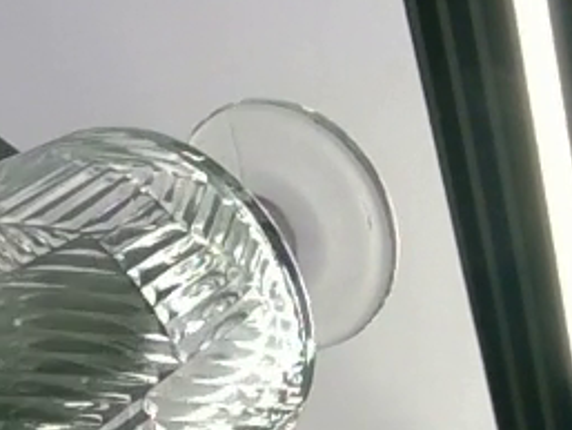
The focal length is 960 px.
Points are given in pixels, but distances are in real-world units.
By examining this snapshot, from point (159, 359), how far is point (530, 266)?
9.647ft

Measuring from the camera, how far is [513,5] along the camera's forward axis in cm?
269.9

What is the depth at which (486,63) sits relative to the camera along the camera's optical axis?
2891 mm

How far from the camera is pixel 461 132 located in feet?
10.136

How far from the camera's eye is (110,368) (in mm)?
127

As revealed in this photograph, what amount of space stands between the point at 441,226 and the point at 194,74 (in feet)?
0.983

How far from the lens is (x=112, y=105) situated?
2.655ft

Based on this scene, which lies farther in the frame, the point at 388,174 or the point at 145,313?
the point at 388,174

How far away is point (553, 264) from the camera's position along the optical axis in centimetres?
285.7

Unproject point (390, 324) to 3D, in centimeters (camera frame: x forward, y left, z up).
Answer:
(95.8, -10.4, -11.0)

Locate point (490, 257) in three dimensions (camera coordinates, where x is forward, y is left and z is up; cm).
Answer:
(315.1, -66.3, -14.2)

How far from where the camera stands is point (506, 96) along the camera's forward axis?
285.0 centimetres

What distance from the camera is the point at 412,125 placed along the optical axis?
0.944m

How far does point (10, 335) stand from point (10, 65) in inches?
26.91

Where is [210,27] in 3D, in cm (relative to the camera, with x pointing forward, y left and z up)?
(84.2, 6.5, 15.7)

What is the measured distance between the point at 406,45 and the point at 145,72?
0.257m

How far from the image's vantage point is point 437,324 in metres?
0.986

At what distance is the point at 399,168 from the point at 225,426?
2.682 ft

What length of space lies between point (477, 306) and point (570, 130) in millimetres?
890
